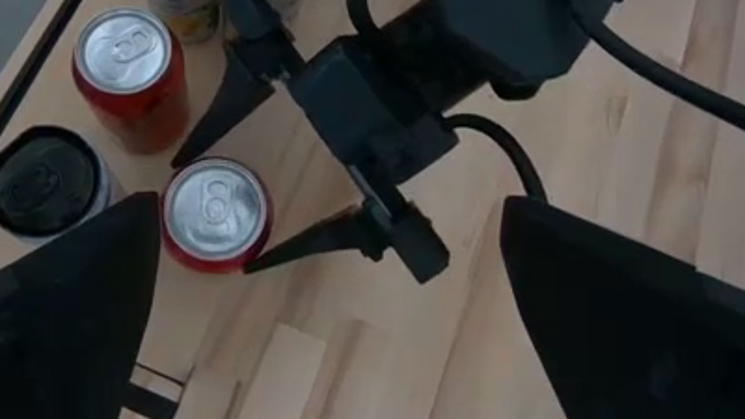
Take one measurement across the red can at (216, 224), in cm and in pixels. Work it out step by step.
Real size ≈ 6.2 cm
Edge pixels: (216, 157), (216, 272)
Size in the image = 272 − 157 = 115 px
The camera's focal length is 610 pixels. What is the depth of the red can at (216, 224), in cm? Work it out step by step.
Depth = focal length × real size ÷ size in the image = 610 × 6.2 ÷ 115 = 32.9 cm
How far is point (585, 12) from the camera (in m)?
0.225
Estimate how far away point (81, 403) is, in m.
0.070
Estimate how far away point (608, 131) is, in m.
0.555
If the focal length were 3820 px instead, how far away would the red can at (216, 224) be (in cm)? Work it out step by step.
Depth = focal length × real size ÷ size in the image = 3820 × 6.2 ÷ 115 = 205.9 cm
